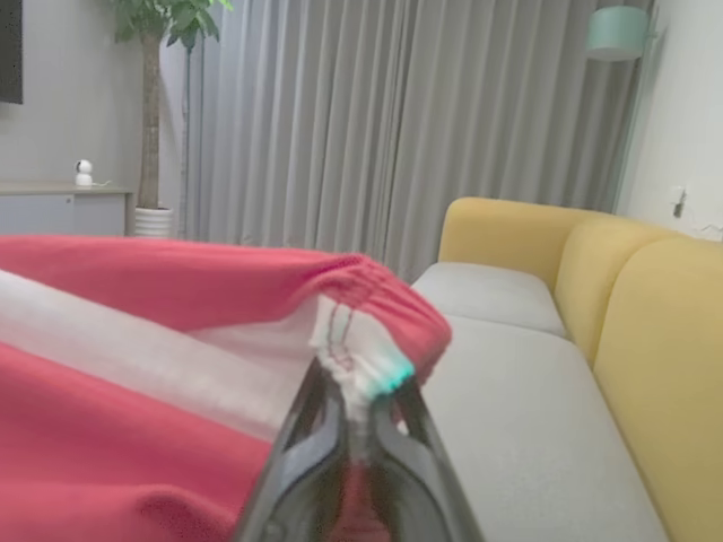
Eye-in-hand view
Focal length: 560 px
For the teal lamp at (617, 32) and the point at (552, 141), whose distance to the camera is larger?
point at (552, 141)
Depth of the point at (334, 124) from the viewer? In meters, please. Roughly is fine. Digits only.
3.9
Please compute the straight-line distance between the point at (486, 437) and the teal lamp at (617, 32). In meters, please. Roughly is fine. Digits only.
2.8
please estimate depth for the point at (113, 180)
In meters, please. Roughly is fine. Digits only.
3.5
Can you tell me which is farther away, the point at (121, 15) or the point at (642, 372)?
point at (121, 15)
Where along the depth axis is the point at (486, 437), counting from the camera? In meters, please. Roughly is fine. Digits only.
0.8
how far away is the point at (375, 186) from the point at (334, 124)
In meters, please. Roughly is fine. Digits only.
0.5
